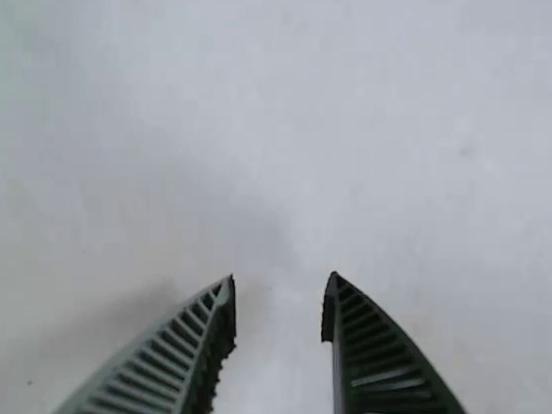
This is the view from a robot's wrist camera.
Quick one: depth of point (124, 229)?
(A) 0.139 m
(B) 0.097 m
(C) 0.199 m
(D) 0.067 m
Answer: (A)
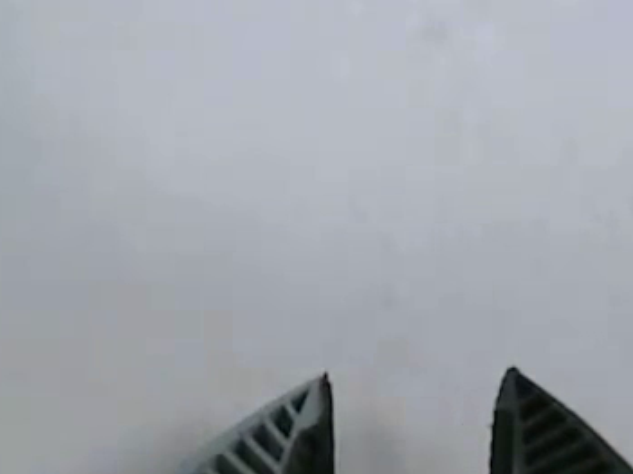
Quick one: depth of point (311, 247)?
(A) 0.297 m
(B) 0.149 m
(C) 0.075 m
(D) 0.038 m
Answer: (B)
